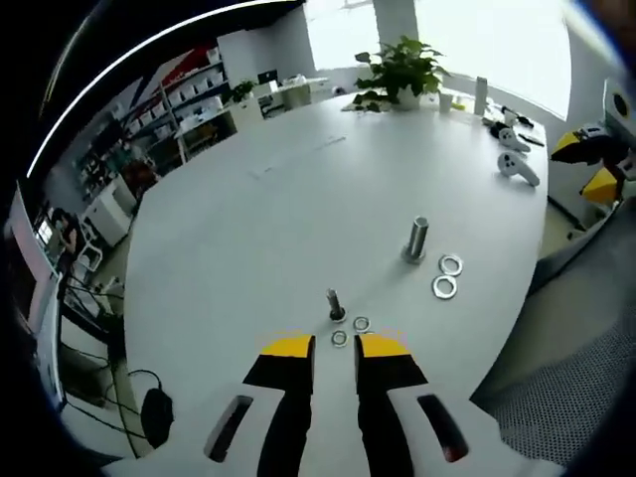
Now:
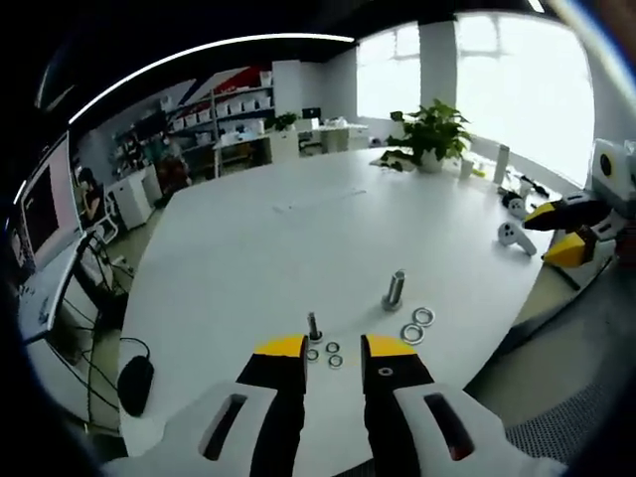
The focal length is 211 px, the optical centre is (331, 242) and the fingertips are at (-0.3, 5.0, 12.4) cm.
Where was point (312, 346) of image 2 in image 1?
[336, 328]
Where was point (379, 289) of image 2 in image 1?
[393, 241]
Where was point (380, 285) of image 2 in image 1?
[392, 236]
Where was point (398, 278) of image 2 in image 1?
[421, 225]
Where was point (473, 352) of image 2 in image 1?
[508, 298]
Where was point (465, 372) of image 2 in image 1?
[505, 322]
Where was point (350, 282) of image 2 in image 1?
[358, 240]
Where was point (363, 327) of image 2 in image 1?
[387, 289]
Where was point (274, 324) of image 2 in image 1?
[285, 310]
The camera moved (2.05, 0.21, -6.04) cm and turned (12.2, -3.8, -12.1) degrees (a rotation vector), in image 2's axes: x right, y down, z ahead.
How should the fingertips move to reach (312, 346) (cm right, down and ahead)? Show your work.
Same point in image 1: (336, 328)
Lens distortion: too large to triangulate
Depth ~ 26.5 cm
Right of the camera ~ -2.7 cm
Down from the camera ~ 14.4 cm
Offset = (right, down, depth) - fingertips = (-2.7, 14.4, 26.5) - (-0.3, 5.0, 12.4) = (-2.4, 9.4, 14.1) cm
Is that point where the fingertips would close? no
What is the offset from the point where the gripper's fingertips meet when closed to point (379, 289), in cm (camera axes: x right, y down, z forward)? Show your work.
Same point in image 1: (393, 241)
Lens distortion: small
Without the rotation = (393, 241) rotated by (-12.2, 3.8, 12.1) degrees = (404, 302)
Disparity in x = 404 - 379 = 25 px
Pixels from centre = 404 - 331 = 73 px
Depth = (focal length * move right - pixels from centre * move ahead) / disparity = (211 * 2.05 - 73 * (-6.04)) / 25 = (432.55 - (-440.92)) / 25 = 873.47 / 25 = 34.9 cm
Right of the camera ~ 8.2 cm
Down from the camera ~ 8.1 cm
Offset = (right, down, depth) - fingertips = (8.2, 8.1, 34.9) - (-0.3, 5.0, 12.4) = (8.5, 3.1, 22.5) cm
Is that point where the fingertips would close? no
